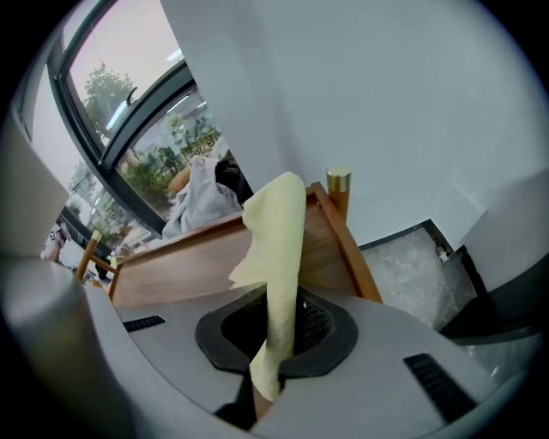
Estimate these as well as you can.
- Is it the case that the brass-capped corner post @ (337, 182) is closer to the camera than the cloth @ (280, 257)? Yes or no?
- No
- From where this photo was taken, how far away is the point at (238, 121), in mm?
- 214mm from the camera.
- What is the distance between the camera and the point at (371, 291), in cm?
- 7.1cm from the camera.
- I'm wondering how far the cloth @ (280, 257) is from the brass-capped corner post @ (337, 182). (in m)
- Somewhere around 0.086m.
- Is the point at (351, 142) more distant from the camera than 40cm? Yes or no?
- No
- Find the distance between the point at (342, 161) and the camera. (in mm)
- About 305mm from the camera.
